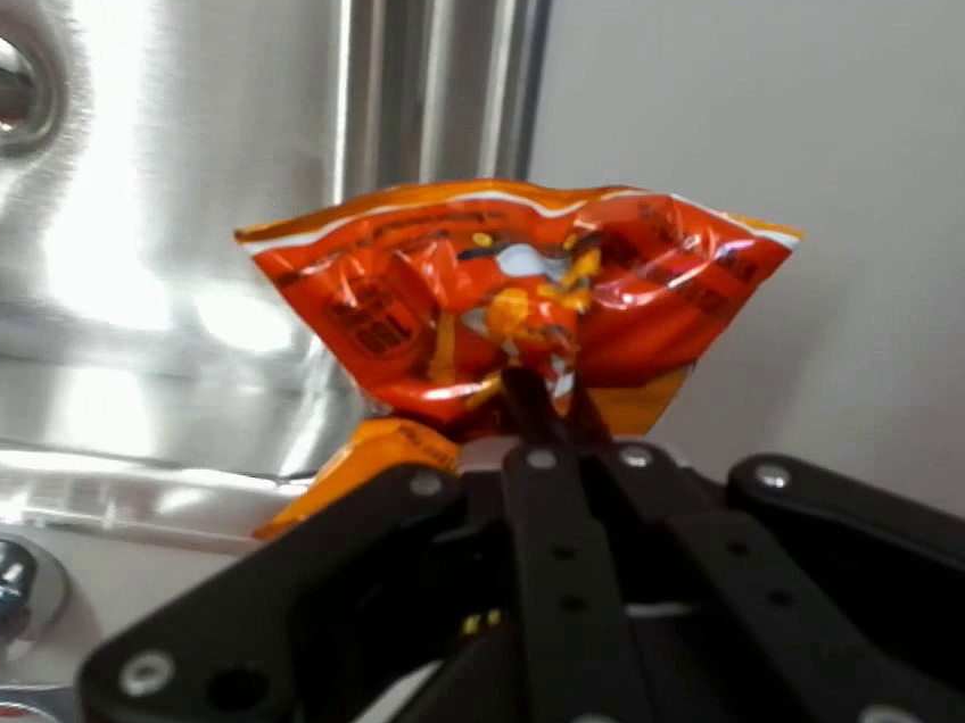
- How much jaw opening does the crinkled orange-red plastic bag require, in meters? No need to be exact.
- Approx. 0.04 metres.
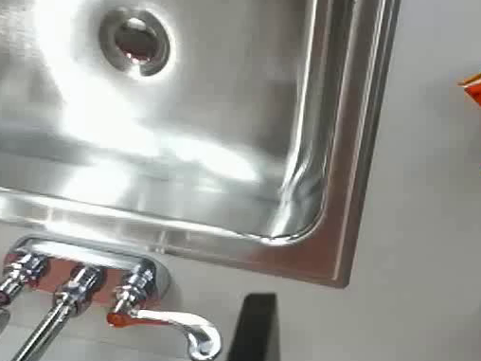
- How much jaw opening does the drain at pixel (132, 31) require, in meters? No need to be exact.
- Approx. 0.07 metres.
